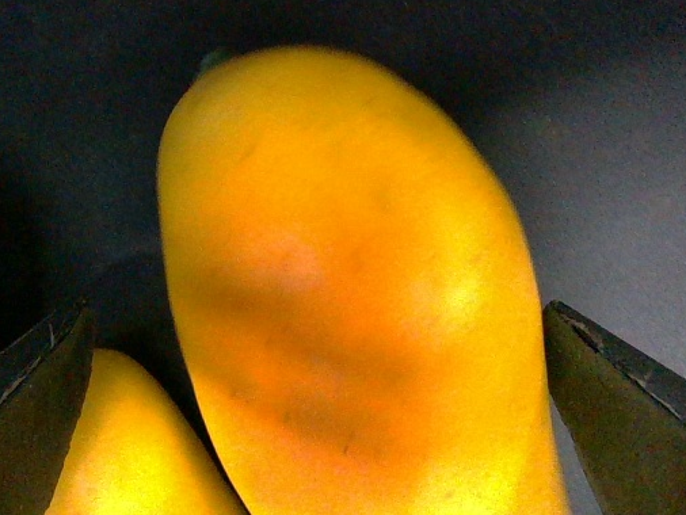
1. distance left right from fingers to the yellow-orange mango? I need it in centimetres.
right 0.3
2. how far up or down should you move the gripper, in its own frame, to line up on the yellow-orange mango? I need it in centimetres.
up 2.0
